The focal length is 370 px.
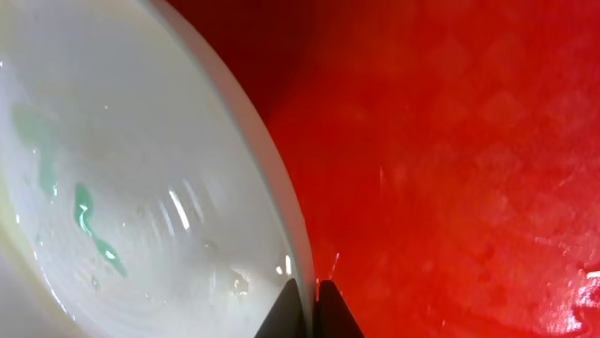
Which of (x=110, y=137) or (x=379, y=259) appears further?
(x=379, y=259)

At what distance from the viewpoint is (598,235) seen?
0.121 meters

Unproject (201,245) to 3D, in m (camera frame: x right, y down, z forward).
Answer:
(-0.030, 0.023, 0.113)

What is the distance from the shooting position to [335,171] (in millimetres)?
152

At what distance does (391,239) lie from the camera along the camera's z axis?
153 millimetres

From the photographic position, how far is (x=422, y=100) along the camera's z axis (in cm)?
12.8

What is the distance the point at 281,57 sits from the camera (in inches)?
5.65

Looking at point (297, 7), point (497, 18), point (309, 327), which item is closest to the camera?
point (309, 327)

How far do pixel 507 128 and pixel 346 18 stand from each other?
0.067 meters

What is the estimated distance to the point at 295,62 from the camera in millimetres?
142

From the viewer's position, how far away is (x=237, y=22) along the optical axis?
0.145 m

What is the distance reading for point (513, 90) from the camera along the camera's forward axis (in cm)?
11.5

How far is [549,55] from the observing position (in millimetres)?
108

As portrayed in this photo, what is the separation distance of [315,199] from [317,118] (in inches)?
1.42

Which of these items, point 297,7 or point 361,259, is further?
point 361,259

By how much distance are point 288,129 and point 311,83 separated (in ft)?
0.073

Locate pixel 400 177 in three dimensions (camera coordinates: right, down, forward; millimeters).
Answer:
(39, 3, 141)

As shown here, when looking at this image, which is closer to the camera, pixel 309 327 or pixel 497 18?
pixel 309 327

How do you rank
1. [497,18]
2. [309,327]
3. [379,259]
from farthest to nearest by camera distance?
1. [379,259]
2. [497,18]
3. [309,327]

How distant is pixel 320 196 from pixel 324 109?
0.038 m

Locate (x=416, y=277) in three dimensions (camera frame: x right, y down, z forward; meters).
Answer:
(0.049, 0.046, 0.155)

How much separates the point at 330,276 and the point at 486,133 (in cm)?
9.4

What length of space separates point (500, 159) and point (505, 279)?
0.162 ft
